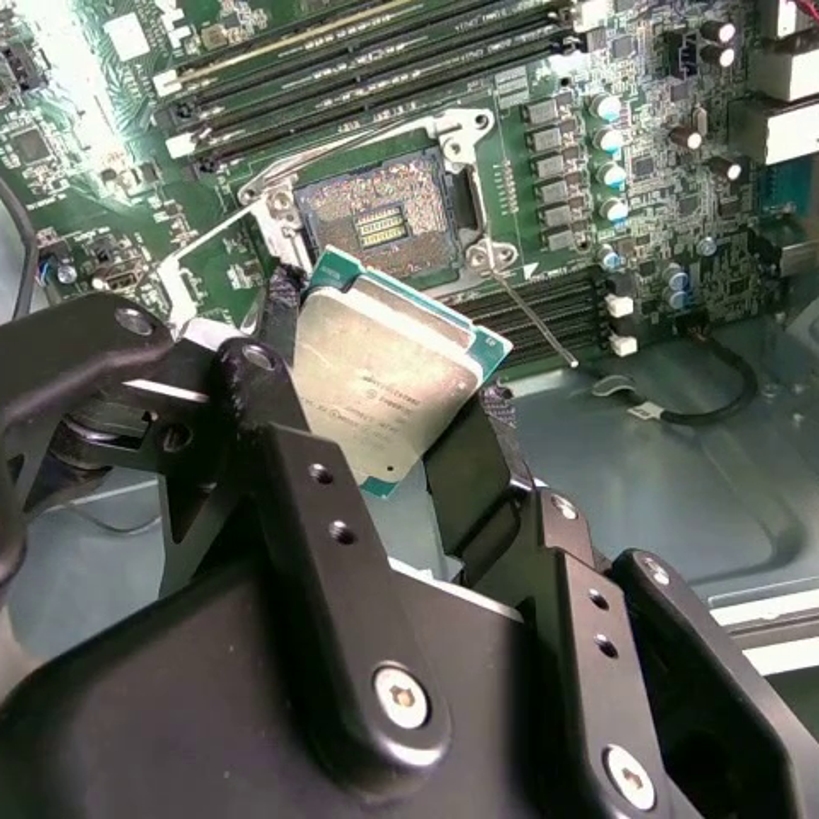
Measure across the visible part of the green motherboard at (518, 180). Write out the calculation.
Actual span ≈ 31.3 cm
Opposite edges: (11, 180), (807, 180)
Span in pixels = 807 - 11 = 796 px
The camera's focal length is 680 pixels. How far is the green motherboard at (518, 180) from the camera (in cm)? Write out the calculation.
Depth = focal length * actual span / span in pixels = 680 * 31.3 / 796 = 26.7 cm
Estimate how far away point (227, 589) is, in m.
0.075
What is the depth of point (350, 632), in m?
0.068
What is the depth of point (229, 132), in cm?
25.5
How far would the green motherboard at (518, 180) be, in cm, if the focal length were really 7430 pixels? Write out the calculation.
Depth = focal length * actual span / span in pixels = 7430 * 31.3 / 796 = 292.2 cm
